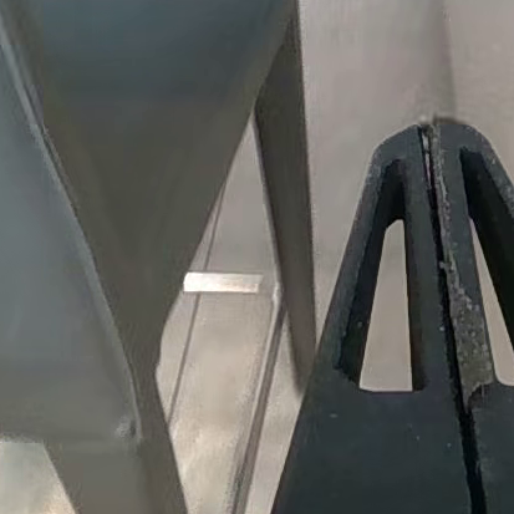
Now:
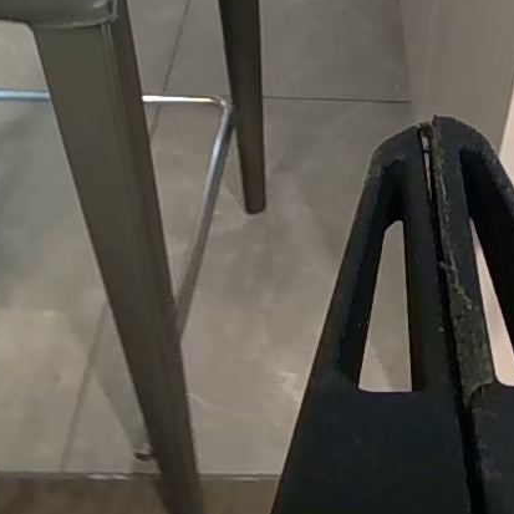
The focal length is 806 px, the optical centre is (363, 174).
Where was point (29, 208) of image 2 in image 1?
hidden
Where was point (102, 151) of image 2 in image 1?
out of view
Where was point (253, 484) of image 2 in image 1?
out of view
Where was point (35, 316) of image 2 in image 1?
out of view
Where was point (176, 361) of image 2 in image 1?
out of view
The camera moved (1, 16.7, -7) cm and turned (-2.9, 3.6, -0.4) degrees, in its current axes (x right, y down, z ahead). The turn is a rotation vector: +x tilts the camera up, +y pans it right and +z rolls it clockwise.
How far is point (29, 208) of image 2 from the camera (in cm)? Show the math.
Match in image 1: hidden, so can't triangulate
Depth ≈ 104.9 cm
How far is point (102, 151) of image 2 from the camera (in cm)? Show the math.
Match in image 1: out of view, so can't triangulate
Depth ≈ 45.2 cm
